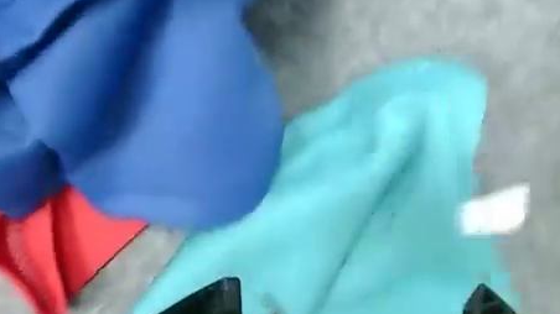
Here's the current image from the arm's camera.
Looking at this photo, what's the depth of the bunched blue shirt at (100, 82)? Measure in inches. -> Roughly 6 in.
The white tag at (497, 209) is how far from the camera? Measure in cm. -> Somewhere near 20 cm.
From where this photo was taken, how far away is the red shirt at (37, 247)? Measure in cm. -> 19 cm or so.
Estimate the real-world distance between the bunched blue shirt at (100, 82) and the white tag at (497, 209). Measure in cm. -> ~14 cm
